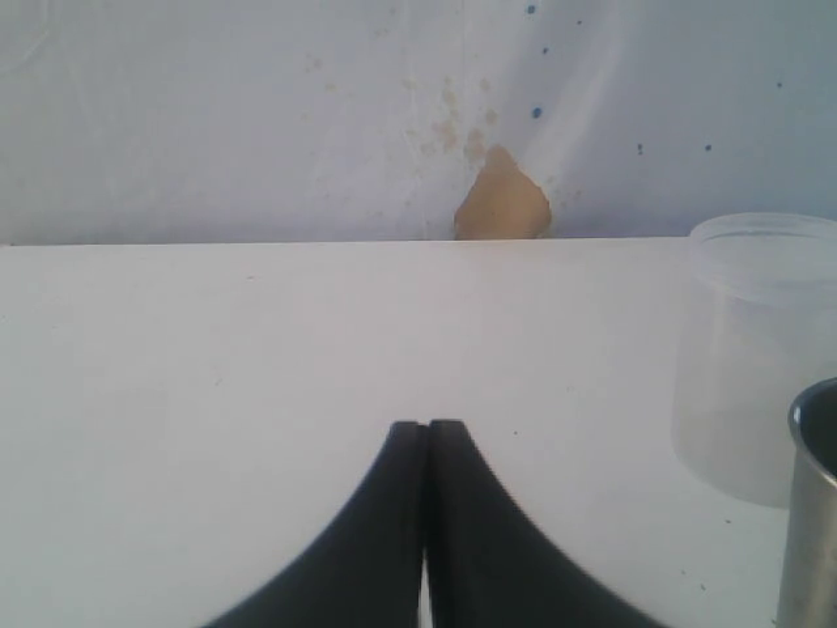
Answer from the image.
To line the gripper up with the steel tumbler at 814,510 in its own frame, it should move 134 mm to the right and 78 mm down.
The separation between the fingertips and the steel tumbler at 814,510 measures 174 mm.
